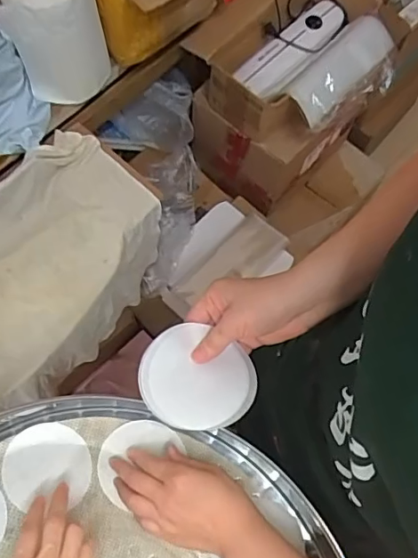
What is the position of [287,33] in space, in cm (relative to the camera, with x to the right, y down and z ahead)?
(16.4, -51.4, 114.5)

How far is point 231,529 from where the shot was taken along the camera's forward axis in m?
0.446

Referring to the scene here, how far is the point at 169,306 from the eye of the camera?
3.986 feet

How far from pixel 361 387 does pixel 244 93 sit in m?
0.872

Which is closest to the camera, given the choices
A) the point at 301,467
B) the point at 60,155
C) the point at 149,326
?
the point at 301,467

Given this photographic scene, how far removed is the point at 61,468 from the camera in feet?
1.784

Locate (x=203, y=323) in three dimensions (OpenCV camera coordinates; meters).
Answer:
(-0.006, 0.042, 0.479)

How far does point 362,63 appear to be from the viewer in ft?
3.521

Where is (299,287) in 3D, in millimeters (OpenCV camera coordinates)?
(75, 8, 440)

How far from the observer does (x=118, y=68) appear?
3.184 ft

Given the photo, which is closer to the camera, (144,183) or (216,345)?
(216,345)

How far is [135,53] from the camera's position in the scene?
3.093 feet

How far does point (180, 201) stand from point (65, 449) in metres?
0.754

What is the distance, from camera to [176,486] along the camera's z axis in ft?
1.563

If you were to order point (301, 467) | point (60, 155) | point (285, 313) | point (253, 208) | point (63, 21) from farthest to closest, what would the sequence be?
point (253, 208)
point (60, 155)
point (63, 21)
point (301, 467)
point (285, 313)

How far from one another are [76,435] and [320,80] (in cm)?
82.0

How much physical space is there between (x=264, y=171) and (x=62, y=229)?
1.658 ft

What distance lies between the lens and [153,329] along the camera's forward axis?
1.212 meters

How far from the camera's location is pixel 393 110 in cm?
152.4

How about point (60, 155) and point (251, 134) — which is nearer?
point (60, 155)

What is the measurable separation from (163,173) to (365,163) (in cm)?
65.3

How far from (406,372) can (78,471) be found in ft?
1.314

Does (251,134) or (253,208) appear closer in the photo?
(251,134)
